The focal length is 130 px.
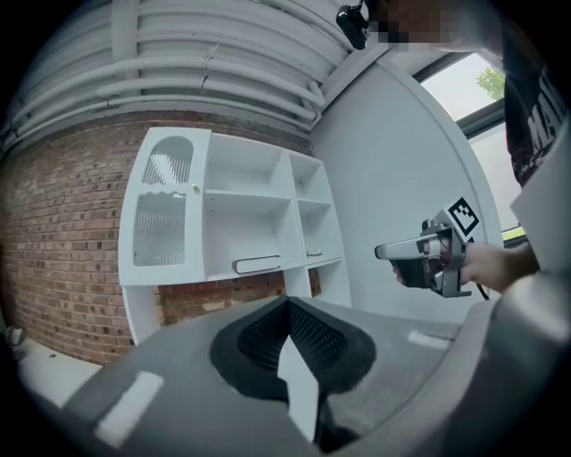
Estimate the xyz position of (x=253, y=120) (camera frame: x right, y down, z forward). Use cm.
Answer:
(-30.7, -101.9, 104.9)

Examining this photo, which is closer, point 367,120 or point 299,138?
point 367,120

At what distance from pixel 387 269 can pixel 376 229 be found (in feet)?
0.907

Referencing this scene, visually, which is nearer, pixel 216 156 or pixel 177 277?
pixel 177 277

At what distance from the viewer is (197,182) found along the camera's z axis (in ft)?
1.404

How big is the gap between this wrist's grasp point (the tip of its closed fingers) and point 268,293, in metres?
0.761

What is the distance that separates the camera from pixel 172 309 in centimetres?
50.4

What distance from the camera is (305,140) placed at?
4.394ft

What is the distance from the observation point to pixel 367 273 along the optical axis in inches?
34.62

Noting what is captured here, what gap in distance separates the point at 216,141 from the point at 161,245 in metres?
0.534

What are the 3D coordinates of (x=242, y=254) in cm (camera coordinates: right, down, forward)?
(-23.9, 14.0, 69.9)

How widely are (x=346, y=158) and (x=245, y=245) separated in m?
1.044

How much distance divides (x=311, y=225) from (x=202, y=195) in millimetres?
703

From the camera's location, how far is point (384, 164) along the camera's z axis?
0.744m

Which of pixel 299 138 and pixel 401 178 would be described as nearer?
pixel 401 178

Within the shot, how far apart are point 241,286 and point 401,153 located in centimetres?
128.5

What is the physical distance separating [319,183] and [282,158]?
0.304 m

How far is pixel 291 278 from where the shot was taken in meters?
0.702

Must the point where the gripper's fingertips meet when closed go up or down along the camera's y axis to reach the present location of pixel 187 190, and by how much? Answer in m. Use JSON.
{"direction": "up", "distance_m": 0.190}

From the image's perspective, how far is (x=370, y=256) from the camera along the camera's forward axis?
0.864m

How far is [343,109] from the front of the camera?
95.8 centimetres

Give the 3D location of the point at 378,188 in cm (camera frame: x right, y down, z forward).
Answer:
(63.6, -27.8, 80.4)

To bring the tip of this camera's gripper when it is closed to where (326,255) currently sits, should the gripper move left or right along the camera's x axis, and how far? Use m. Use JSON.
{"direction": "right", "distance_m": 0.209}

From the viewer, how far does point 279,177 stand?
74.9 cm

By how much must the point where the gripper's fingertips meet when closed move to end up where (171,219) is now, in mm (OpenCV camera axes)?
(-393, -87, 261)

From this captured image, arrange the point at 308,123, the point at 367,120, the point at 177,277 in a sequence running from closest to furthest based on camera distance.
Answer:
the point at 177,277 → the point at 367,120 → the point at 308,123

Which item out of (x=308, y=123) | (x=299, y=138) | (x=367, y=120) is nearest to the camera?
(x=367, y=120)
